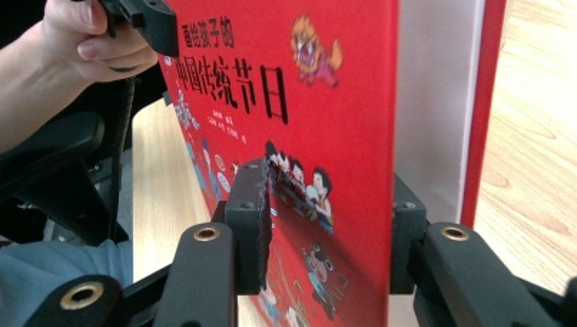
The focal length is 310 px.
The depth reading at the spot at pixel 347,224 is 71 millimetres.
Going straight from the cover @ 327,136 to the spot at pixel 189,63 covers 112 millimetres.
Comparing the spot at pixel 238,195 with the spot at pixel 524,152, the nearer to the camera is the spot at pixel 238,195.
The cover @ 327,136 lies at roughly 80 millimetres from the camera.
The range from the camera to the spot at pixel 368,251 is 67 millimetres.
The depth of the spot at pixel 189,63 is 161 millimetres.
